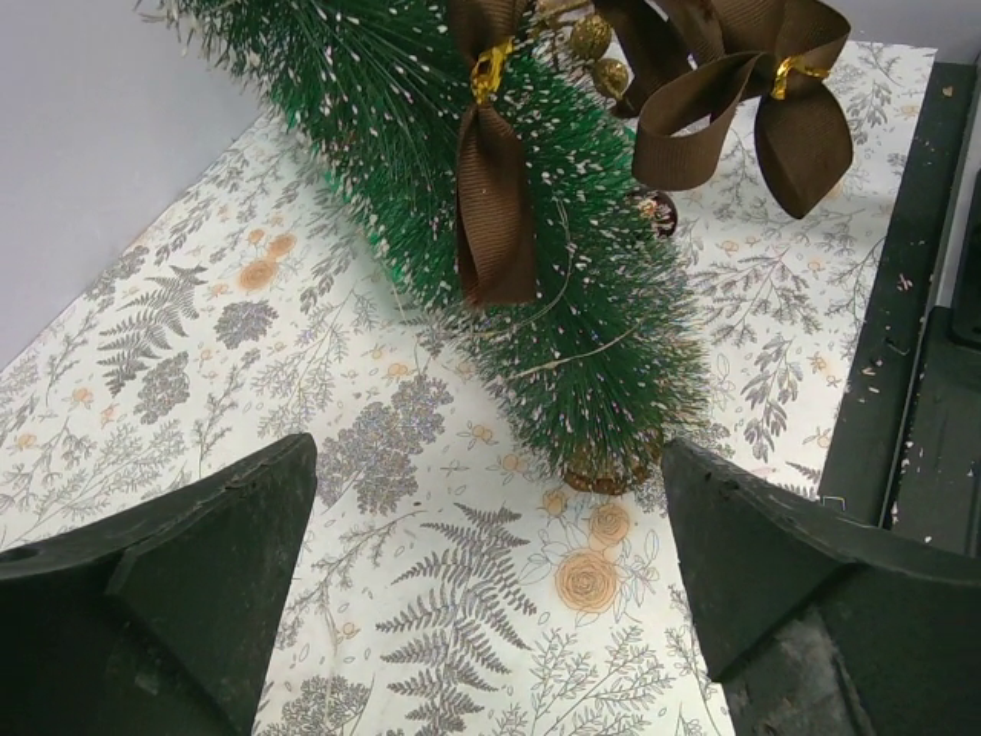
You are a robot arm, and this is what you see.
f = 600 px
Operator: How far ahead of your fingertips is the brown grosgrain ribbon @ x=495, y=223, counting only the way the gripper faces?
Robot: 5.1 centimetres
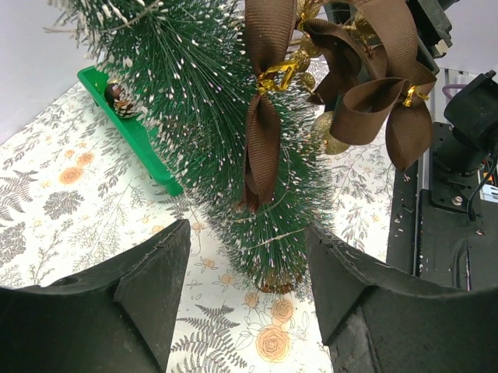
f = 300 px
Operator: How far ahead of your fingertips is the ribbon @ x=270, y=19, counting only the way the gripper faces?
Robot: 3.9 centimetres
